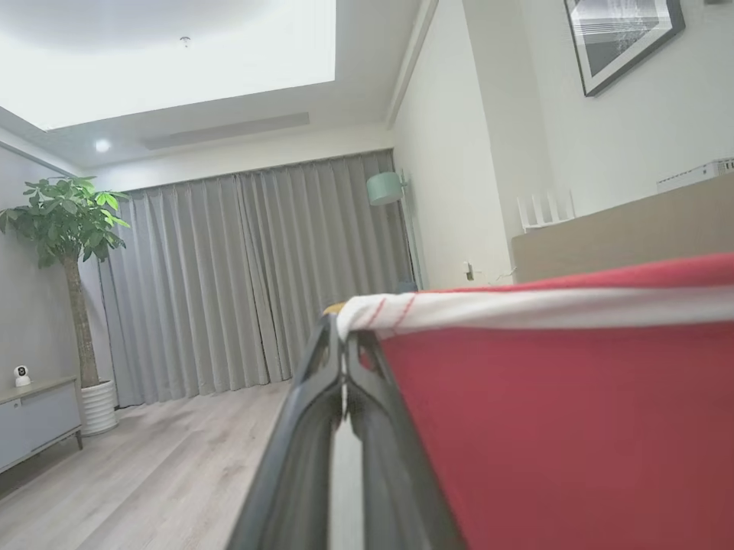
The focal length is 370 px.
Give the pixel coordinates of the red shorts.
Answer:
(601, 436)

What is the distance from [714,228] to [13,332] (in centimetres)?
349.2

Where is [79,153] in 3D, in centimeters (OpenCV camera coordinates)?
(-256.5, -109.9, 316.3)

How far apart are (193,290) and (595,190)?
3257 millimetres

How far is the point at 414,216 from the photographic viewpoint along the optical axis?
3434 millimetres

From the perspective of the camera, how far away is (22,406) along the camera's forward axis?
1898mm

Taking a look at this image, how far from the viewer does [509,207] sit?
71.23 inches

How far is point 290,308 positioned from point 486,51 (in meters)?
2.60

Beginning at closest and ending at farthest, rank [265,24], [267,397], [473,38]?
[473,38]
[265,24]
[267,397]

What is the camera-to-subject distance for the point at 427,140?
2.72 m

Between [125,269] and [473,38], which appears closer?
[473,38]

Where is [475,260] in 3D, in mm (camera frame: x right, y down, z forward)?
(623, -81, 2209)

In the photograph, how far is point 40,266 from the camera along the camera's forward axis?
2595 mm

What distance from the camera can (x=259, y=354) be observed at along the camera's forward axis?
11.588 feet

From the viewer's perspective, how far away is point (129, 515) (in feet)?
4.64

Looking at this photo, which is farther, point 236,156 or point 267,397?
point 236,156

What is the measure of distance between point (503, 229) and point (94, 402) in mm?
3042

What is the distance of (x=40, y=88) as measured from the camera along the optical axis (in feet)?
7.51
